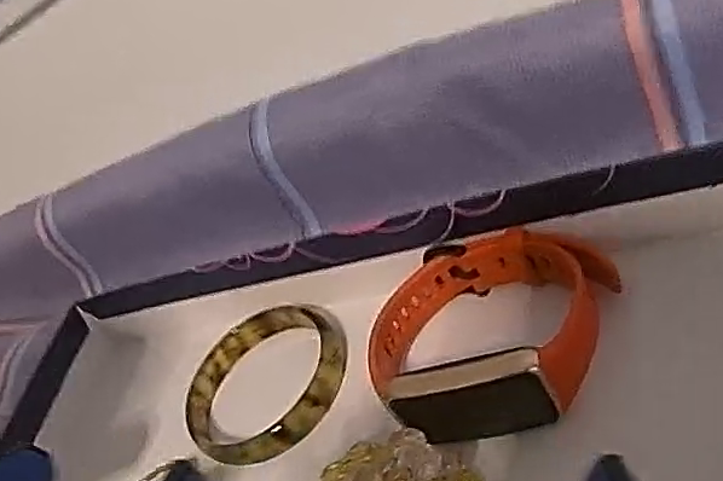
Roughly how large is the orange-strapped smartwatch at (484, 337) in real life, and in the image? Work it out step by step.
True size ≈ 6.6 cm
Endpoints: (442, 444), (527, 231)
Size in the image = √((527 − 442)² + (444 − 231)²) = 229 px
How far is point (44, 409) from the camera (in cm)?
29.2
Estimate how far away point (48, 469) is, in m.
0.21
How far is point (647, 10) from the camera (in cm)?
23.2
